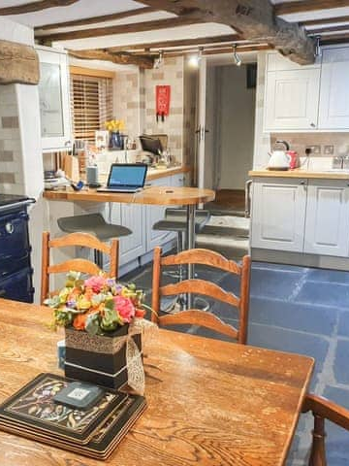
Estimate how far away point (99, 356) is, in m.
1.265
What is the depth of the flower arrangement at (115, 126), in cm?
541.0
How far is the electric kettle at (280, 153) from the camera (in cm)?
478.5
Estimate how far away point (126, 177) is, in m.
3.609
